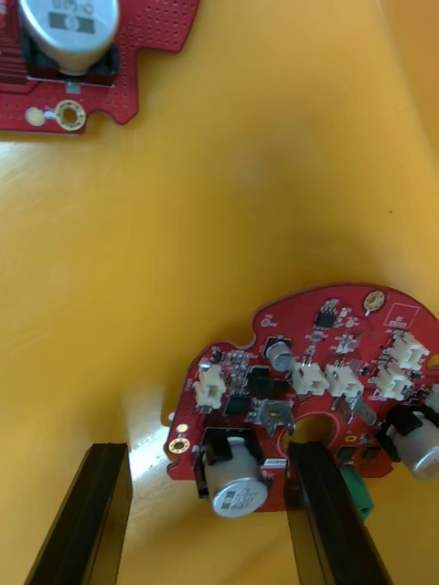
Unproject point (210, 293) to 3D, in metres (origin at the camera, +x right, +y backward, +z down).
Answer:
(0.000, -0.103, 0.003)

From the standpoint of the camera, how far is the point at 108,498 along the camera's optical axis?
3.20 inches

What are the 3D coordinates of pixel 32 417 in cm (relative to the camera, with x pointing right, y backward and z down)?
(-5.0, -9.9, 3.7)

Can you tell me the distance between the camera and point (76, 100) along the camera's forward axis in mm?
76

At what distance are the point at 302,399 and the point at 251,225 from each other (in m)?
0.054

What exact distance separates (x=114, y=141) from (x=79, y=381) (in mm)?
65

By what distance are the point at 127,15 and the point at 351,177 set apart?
2.76 inches

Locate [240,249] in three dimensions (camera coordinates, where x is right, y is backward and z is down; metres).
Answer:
(0.008, -0.101, -0.010)

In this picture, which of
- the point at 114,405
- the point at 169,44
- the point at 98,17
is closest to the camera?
the point at 98,17

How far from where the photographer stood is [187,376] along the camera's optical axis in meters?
0.096

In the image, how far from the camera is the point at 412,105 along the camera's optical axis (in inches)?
4.03

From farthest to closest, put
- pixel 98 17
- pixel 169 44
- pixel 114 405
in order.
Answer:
pixel 114 405
pixel 169 44
pixel 98 17

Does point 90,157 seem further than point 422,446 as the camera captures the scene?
No

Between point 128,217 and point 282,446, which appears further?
point 282,446

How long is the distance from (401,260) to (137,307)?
8.5 centimetres

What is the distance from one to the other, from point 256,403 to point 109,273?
55mm

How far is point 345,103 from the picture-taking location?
98 mm

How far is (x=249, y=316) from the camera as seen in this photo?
108 mm

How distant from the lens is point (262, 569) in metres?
0.135

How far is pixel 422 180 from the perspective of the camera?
11.0 centimetres

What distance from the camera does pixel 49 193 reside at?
85mm

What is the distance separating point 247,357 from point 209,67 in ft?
0.244
